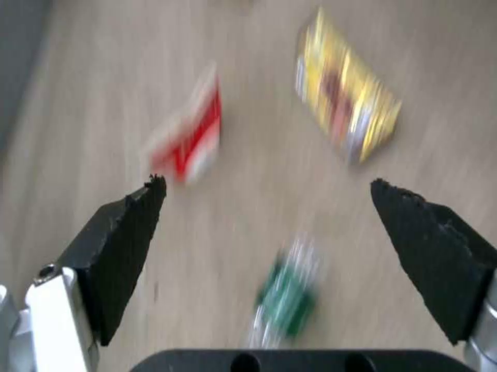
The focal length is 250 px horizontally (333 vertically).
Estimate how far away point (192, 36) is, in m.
0.534
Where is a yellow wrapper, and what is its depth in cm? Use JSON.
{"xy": [344, 109], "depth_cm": 35.5}
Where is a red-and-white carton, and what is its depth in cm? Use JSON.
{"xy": [189, 136], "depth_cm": 44.3}
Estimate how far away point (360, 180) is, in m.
0.329
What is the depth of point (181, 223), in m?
0.417
